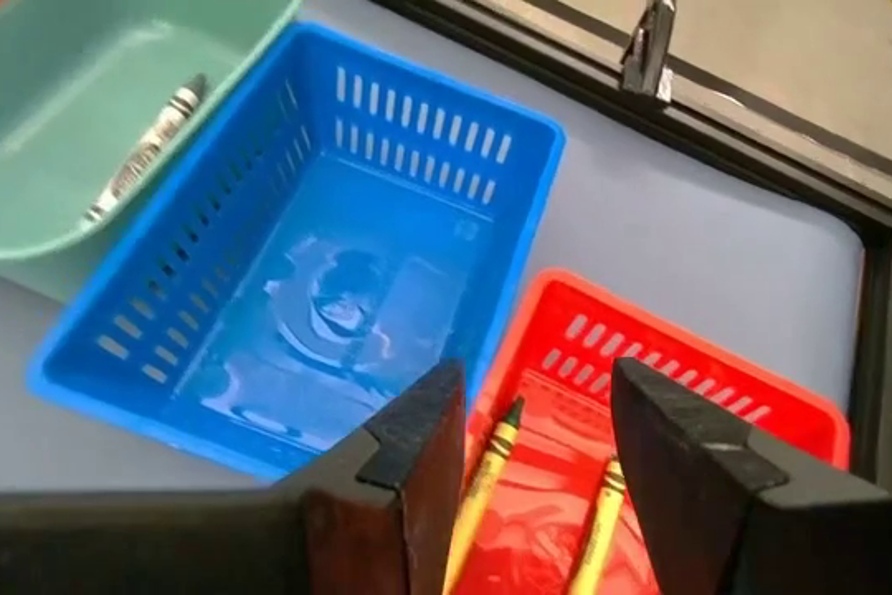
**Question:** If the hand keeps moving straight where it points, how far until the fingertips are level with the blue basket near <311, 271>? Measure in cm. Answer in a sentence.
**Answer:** The blue basket near <311, 271> is 11.2 cm ahead.

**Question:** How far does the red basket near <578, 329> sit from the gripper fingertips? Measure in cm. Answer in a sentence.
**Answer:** That's about 8.6 cm.

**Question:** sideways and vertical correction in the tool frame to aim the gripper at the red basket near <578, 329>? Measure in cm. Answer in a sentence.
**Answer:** The alignment correction needed for the red basket near <578, 329> in the gripper frame is 2.1 cm to the right and 2.3 cm down.

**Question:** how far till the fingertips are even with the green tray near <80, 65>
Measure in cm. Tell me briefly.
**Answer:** 15.7 cm along the approach axis.

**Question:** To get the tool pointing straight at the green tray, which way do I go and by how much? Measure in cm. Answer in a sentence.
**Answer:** The move is 19.0 cm to the left and 6.8 cm up.

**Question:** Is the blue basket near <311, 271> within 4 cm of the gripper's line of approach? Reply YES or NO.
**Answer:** NO

